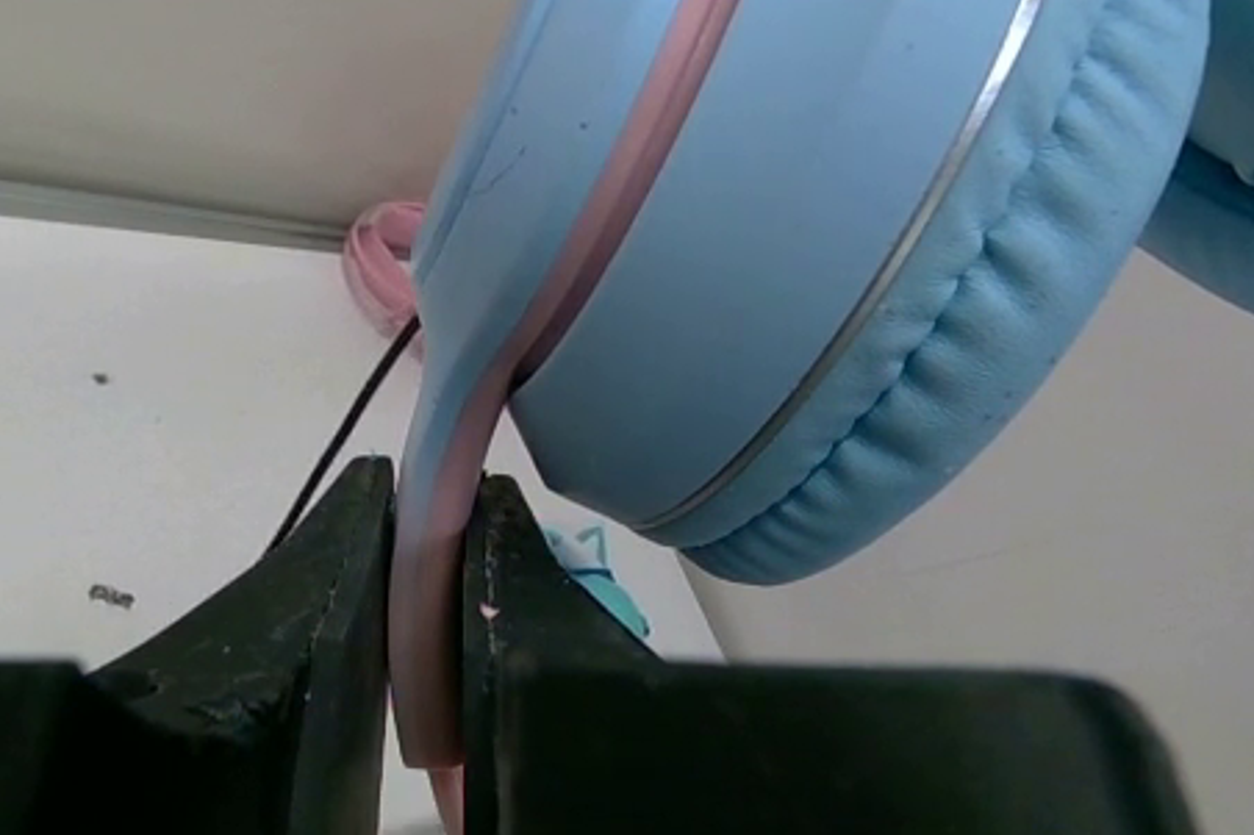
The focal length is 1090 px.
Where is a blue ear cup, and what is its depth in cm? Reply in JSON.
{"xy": [900, 203], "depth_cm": 9.0}
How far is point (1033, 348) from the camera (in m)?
0.096
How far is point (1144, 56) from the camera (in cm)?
8.9
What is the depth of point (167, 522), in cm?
74.3
